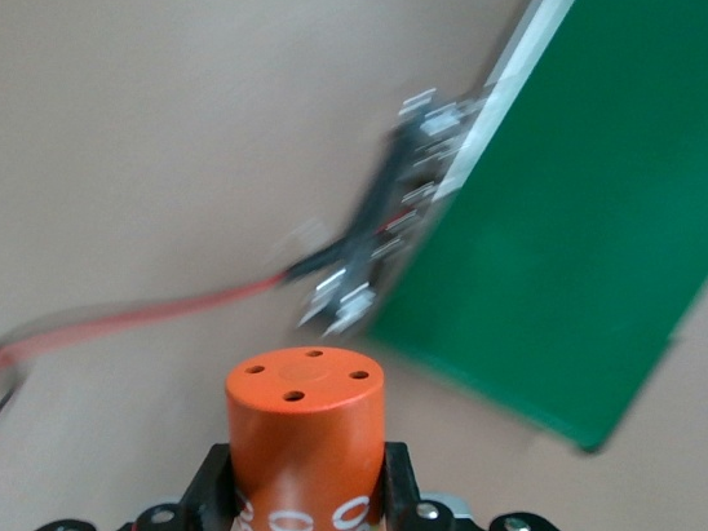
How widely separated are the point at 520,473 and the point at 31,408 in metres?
0.32

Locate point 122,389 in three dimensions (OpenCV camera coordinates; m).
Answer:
(-0.135, 0.072, 0.284)

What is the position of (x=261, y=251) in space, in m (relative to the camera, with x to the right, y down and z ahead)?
(-0.053, -0.008, 0.285)

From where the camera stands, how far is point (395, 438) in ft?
1.06

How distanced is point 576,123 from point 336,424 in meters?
0.18

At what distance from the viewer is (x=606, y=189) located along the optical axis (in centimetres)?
24.1

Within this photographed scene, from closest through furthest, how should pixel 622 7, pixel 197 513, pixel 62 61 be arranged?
pixel 197 513, pixel 622 7, pixel 62 61

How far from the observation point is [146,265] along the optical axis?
274mm

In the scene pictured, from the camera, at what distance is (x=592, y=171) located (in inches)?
9.37

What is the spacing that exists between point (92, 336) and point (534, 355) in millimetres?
239

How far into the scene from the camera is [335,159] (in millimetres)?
283

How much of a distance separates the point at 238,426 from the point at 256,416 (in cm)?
1.0

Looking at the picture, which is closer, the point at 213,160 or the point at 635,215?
the point at 635,215

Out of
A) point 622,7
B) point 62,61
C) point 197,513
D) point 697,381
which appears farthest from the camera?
point 697,381

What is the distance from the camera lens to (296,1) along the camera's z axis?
0.866 ft

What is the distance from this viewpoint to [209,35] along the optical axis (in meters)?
0.26

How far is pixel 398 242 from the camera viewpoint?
0.23 meters

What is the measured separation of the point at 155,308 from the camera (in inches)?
10.99

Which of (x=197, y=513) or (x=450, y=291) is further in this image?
(x=450, y=291)

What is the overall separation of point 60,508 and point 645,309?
34.9 centimetres

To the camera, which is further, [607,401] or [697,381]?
[697,381]

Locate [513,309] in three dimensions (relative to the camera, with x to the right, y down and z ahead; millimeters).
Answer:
(78, 22, 245)

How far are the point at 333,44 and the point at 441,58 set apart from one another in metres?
0.06
